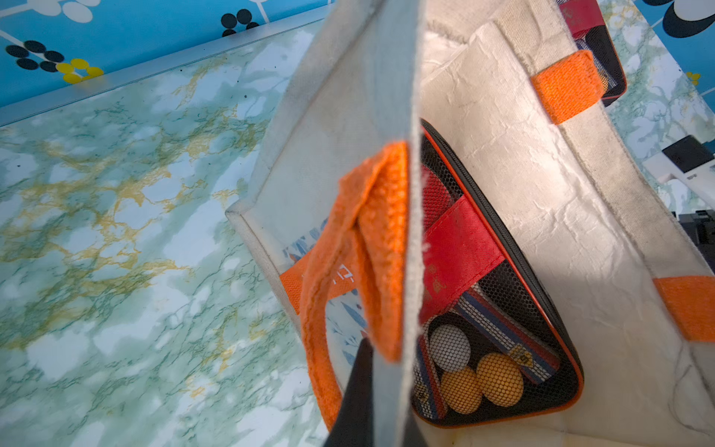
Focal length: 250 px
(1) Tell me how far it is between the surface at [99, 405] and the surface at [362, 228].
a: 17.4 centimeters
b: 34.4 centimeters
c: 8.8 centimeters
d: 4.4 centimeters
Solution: b
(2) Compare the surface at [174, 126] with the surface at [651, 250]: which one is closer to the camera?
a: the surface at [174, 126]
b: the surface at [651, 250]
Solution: b
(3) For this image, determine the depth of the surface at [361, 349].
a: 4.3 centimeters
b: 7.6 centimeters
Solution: b
